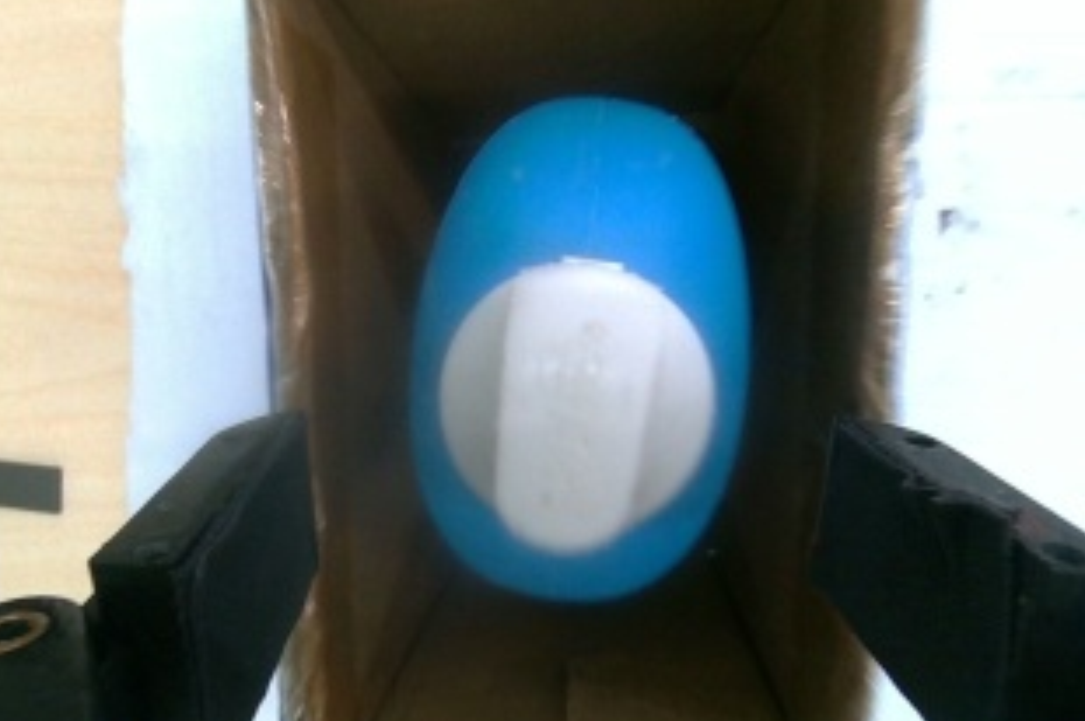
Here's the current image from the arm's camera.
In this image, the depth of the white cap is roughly 0.096 m.
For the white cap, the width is 0.035 m.
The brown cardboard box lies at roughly 0.147 m from the camera.
